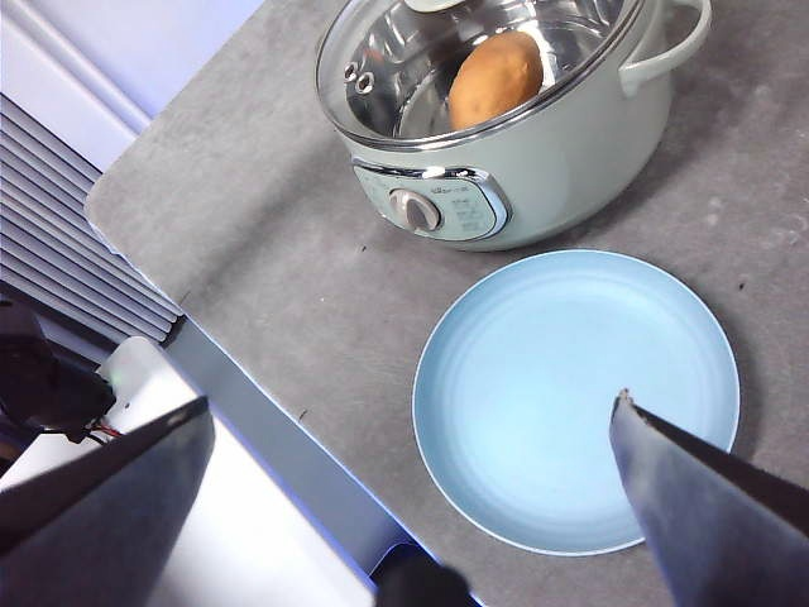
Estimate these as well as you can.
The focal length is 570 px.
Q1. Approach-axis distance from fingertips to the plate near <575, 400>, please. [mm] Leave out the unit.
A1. 207

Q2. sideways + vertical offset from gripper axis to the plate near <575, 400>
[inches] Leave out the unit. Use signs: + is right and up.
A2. (4.1, -4.8)

